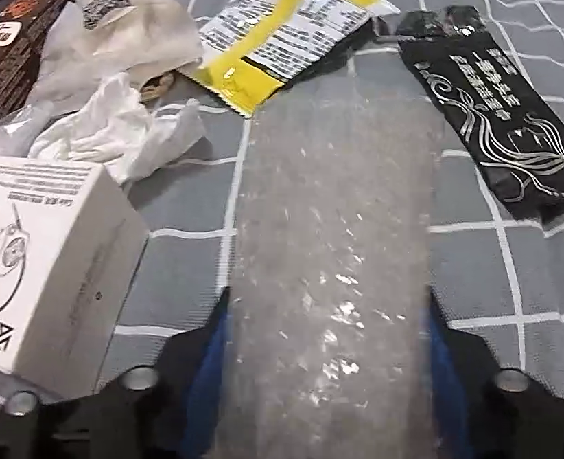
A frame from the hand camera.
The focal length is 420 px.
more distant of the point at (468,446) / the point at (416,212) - the point at (416,212)
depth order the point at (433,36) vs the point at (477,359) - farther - the point at (433,36)
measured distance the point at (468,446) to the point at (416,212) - 6.6 centimeters
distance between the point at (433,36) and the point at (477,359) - 18.1 centimeters
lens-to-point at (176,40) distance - 20.4 centimeters
